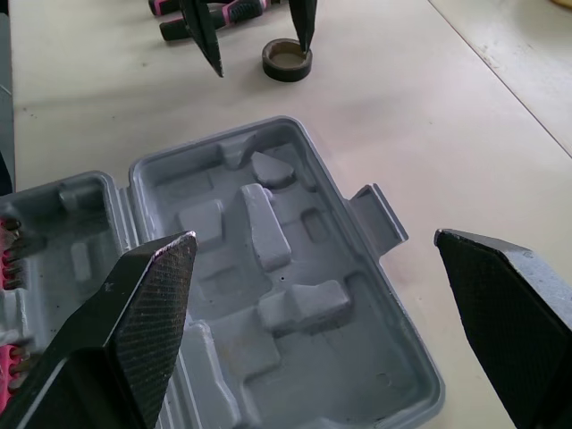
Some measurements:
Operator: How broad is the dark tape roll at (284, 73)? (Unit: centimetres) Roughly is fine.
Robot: 4 centimetres.
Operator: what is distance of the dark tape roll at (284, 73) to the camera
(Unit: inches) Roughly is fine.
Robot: 11 inches.
